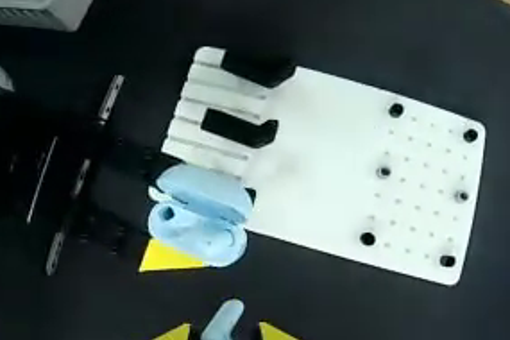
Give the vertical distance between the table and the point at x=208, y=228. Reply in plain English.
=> It's 5.9 in up.
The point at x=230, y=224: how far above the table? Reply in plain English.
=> It's 5.9 in up.
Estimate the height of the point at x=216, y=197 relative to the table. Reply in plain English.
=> Its height is 6.2 in.
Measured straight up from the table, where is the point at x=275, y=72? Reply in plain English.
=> Its height is 1.5 in.
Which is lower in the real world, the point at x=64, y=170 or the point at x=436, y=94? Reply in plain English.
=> The point at x=436, y=94 is lower.
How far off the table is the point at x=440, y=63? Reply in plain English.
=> It's 0.0 in up.
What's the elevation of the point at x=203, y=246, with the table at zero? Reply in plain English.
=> It's 6.0 in up.
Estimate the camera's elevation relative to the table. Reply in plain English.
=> It's 13.1 in up.
